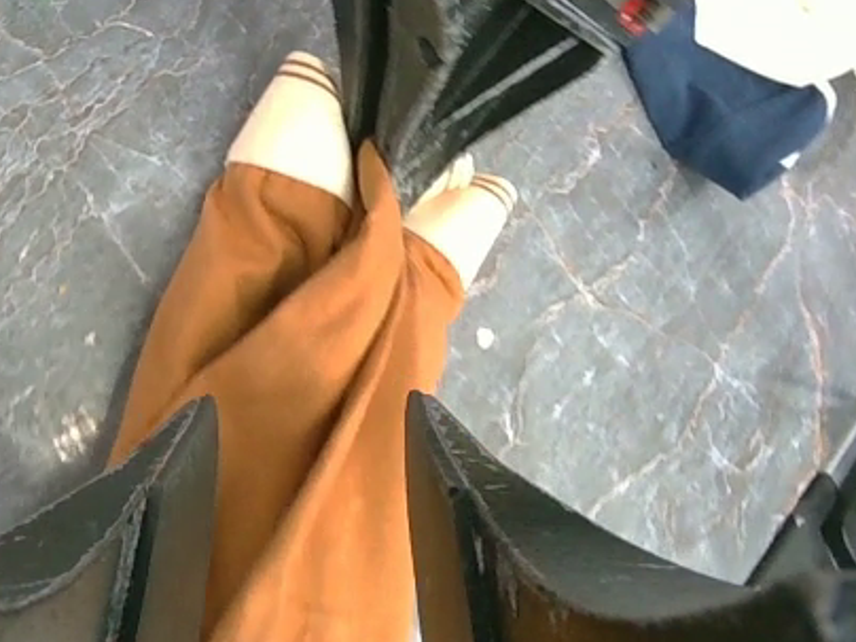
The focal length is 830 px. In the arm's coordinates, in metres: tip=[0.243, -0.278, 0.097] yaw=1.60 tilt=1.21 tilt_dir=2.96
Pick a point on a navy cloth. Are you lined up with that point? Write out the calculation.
Navy cloth: at (723, 119)
Going straight down, the gripper lands at: (157, 462)
Gap right in the image ≈ 0.235 m
Gap up in the image ≈ 0.152 m
Image right, in the arm's axes = (cos(yaw), sin(yaw)) = (cos(1.60), sin(1.60)) = (-0.029, 1.000)
Image up, in the arm's axes = (-sin(yaw), cos(yaw)) = (-1.000, -0.029)
Move = gap right * image right + gap up * image up = 0.235 * (-0.029, 1.000) + 0.152 * (-1.000, -0.029) = (-0.159, 0.231) m
Target = tip + move = (0.243, -0.278) + (-0.159, 0.231) = (0.084, -0.047) m
Distance to move = sqrt((-0.159)^2 + 0.231^2) = 0.280 m
Lined up (within 0.02 m)? 0.280 >= 0.02, so no
